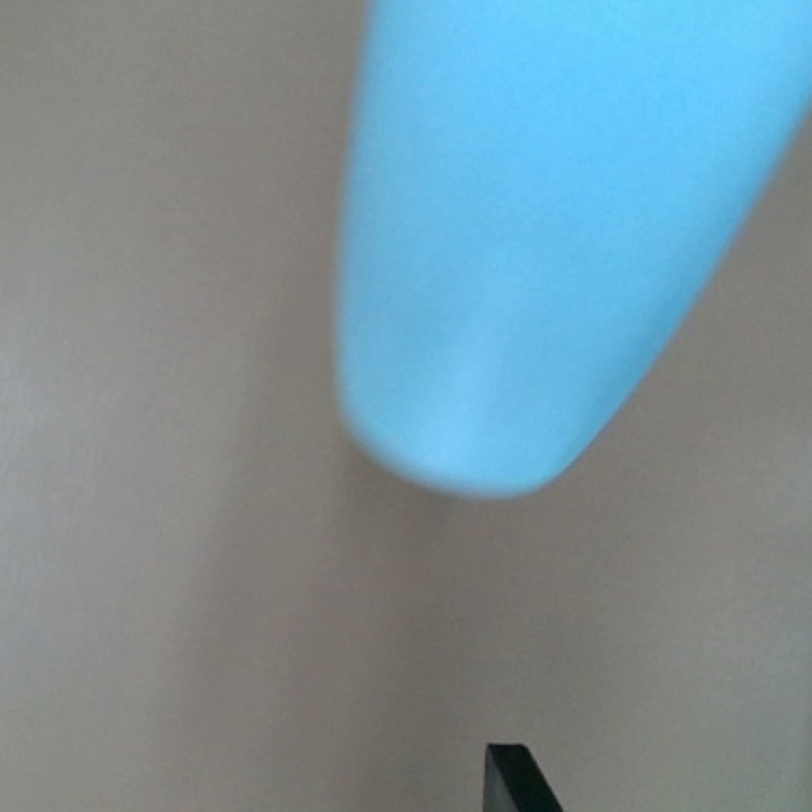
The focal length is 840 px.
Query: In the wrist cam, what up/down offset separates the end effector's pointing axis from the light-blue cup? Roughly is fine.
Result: up 140mm
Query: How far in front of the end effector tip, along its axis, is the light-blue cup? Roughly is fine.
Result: about 35mm
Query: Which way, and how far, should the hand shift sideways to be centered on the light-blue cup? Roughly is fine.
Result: right 77mm
